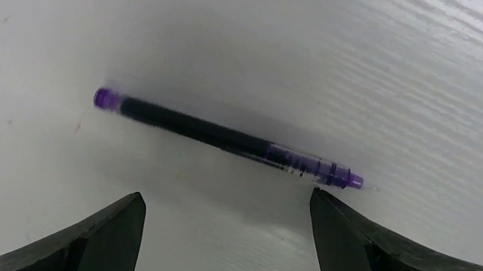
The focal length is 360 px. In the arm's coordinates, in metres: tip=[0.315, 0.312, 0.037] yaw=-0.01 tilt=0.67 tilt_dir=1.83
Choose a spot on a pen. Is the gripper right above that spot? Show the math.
Pen: at (232, 141)
Where the gripper would land: (232, 192)
Error right in the image ~ 0.002 m
Error up in the image ~ 0.023 m
Image right, in the arm's axes = (cos(yaw), sin(yaw)) = (cos(-0.01), sin(-0.01)) = (1.000, -0.010)
Image up, in the arm's axes = (-sin(yaw), cos(yaw)) = (0.010, 1.000)
Move = error right * image right + error up * image up = 0.002 * (1.000, -0.010) + 0.023 * (0.010, 1.000) = (0.002, 0.023) m
Target = tip + move = (0.315, 0.312) + (0.002, 0.023) = (0.317, 0.335) m
Length of the move = sqrt(0.002**2 + 0.023**2) = 0.023 m
Lined up (within 0.02 m)? 0.023 >= 0.02, so no
